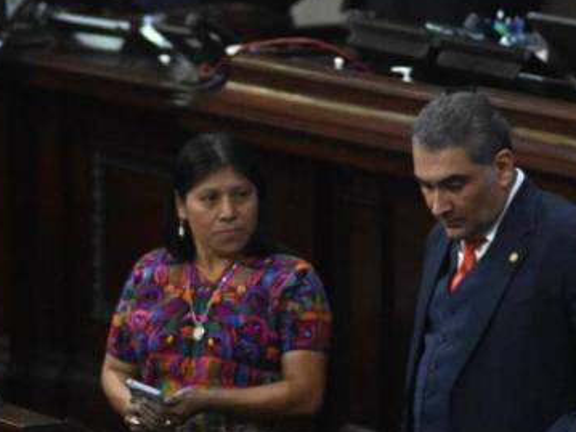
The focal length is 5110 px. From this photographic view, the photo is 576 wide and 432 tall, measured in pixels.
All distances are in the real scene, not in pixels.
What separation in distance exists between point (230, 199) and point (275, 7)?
5268mm

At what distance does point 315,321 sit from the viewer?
32.3 feet

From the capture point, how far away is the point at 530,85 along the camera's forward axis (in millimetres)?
10915

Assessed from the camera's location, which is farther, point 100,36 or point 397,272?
point 100,36

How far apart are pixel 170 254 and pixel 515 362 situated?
108cm

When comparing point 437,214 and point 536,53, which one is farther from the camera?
point 536,53

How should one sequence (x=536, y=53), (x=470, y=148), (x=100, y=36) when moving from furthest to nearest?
(x=100, y=36)
(x=536, y=53)
(x=470, y=148)

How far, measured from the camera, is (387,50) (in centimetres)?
1163

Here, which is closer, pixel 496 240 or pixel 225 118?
pixel 496 240

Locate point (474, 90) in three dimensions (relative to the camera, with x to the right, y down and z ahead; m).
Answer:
(0.40, -0.27, 11.01)

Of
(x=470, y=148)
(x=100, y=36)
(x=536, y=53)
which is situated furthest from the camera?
(x=100, y=36)

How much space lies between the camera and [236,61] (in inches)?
476

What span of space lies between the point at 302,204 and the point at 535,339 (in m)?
2.70

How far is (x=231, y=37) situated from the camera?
12.9 metres

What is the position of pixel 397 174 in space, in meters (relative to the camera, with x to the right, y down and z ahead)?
(0.24, -0.09, 11.22)

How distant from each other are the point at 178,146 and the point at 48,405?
3.73 ft

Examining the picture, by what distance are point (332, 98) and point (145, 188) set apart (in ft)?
5.63

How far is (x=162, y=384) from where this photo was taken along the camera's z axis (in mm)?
10046

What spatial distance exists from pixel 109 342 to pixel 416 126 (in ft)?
3.87

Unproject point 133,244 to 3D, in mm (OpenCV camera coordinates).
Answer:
(-399, 75, 13218)

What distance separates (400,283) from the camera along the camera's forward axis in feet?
37.8

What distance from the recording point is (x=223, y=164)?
989 centimetres

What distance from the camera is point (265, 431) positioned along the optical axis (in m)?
9.96
